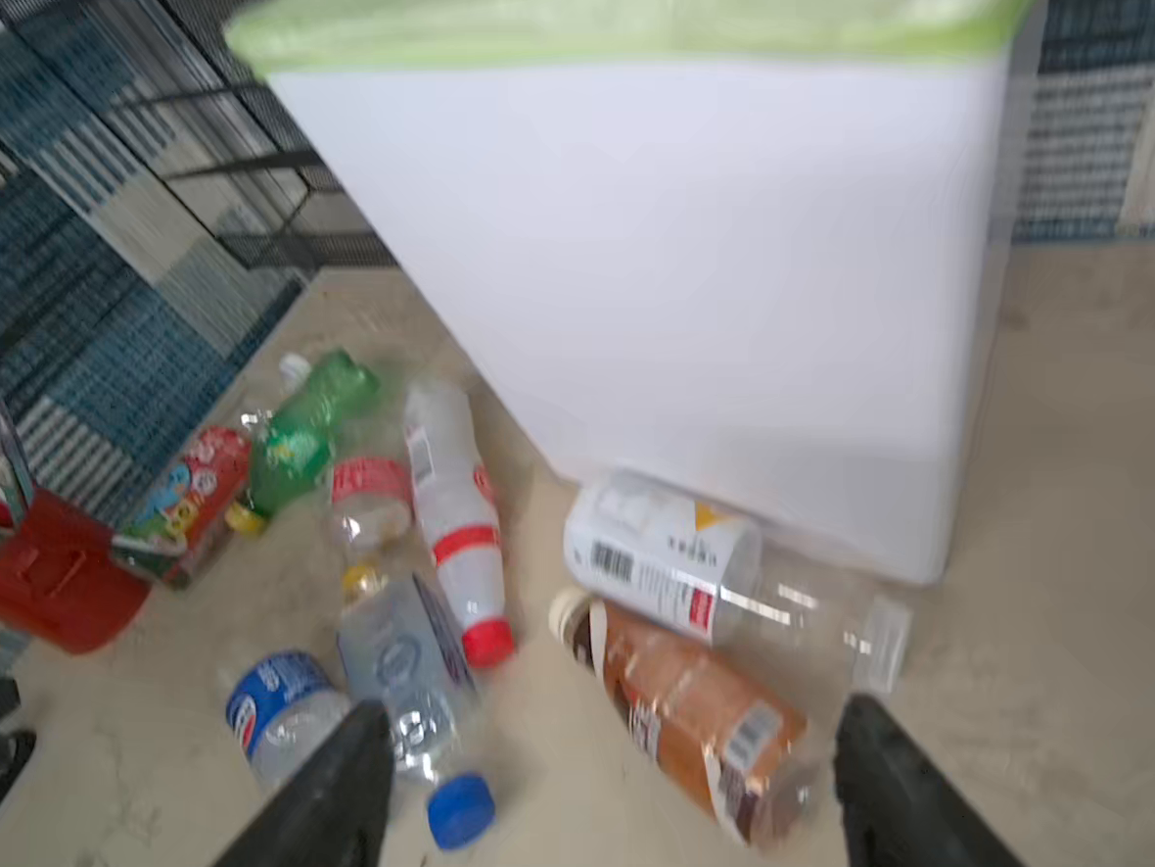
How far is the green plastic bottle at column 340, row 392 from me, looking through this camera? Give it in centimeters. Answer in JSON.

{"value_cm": 55.3}

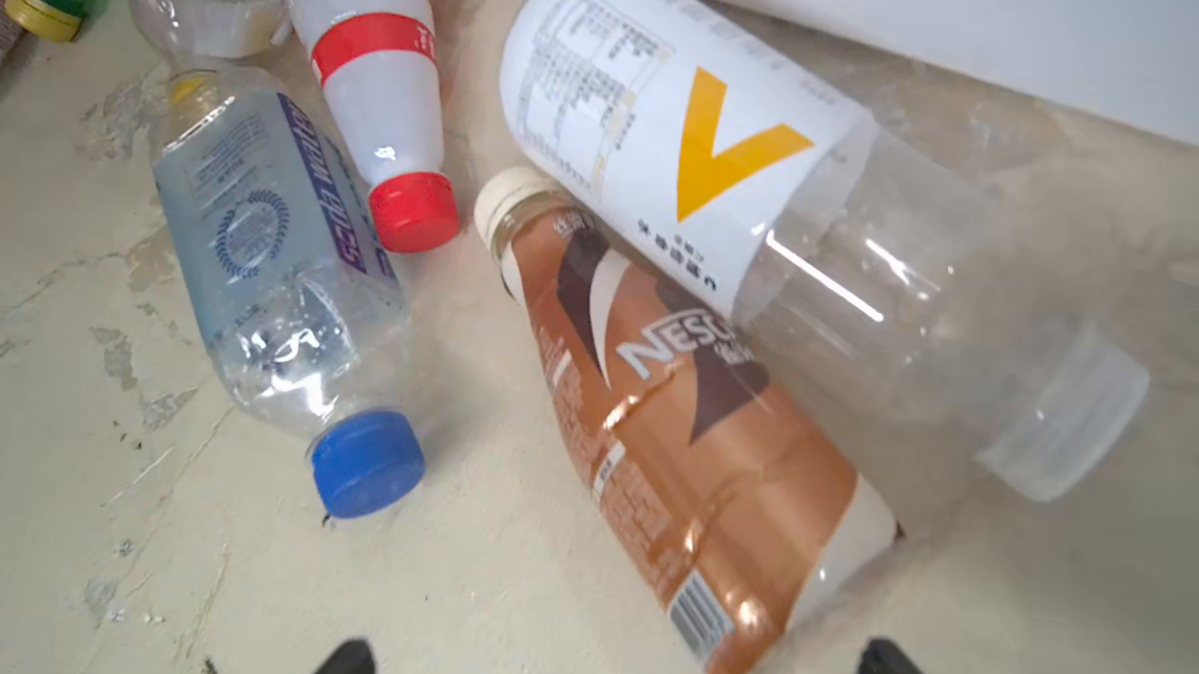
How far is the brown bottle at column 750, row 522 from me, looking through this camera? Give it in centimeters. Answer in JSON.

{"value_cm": 15.9}

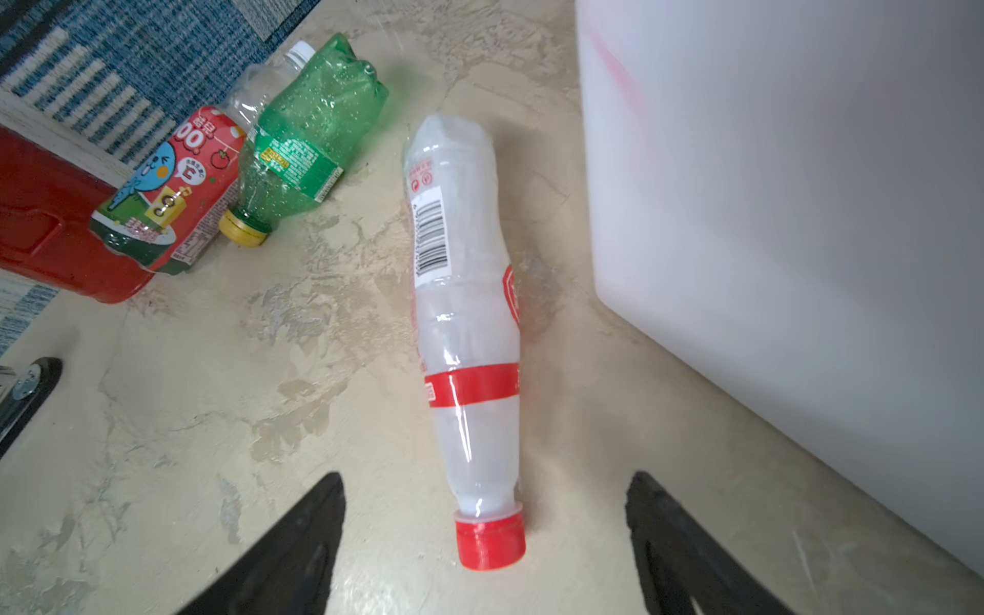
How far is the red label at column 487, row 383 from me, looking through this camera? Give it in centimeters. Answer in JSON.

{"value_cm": 15.4}

